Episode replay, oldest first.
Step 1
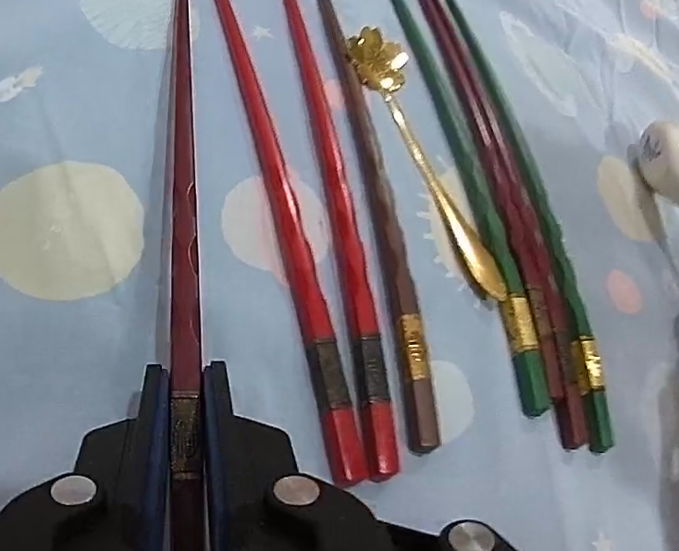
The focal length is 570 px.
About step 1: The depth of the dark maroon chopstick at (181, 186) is 16.1 centimeters.
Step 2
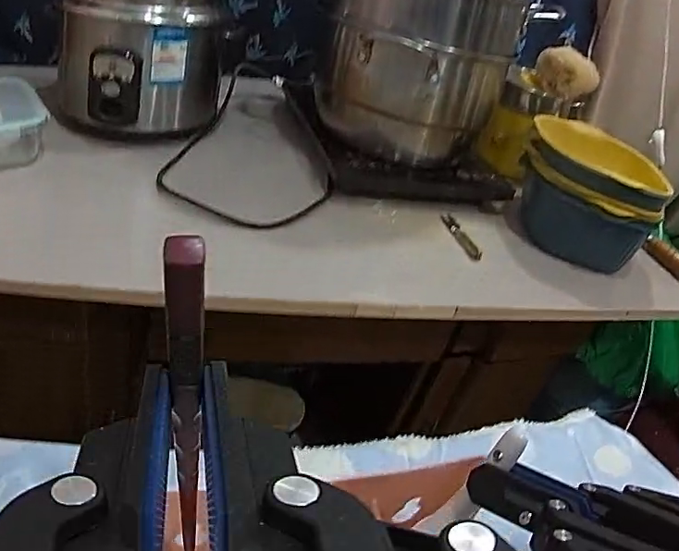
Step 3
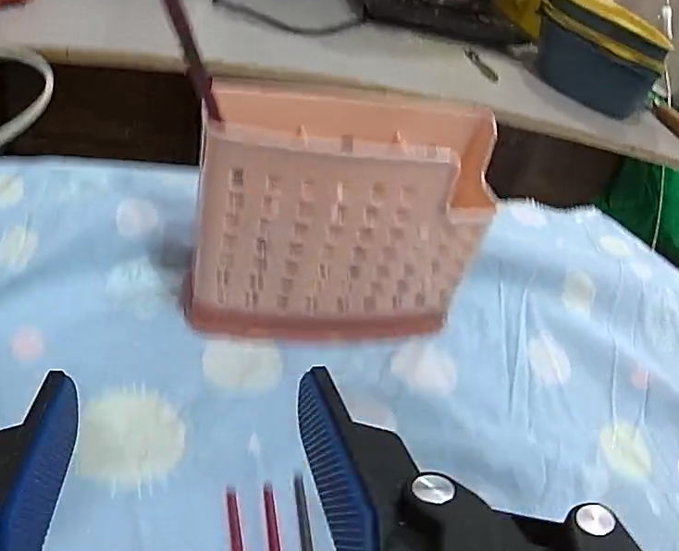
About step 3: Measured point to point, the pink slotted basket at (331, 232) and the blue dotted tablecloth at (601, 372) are 26.0 centimeters apart.
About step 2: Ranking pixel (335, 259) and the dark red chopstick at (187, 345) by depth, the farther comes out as pixel (335, 259).
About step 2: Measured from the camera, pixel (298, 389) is 110.6 centimeters away.
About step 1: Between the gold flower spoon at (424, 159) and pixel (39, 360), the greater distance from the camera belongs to the gold flower spoon at (424, 159).
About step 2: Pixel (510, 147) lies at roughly 90.4 centimeters from the camera.
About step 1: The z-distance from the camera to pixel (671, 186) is 24.2 centimeters.
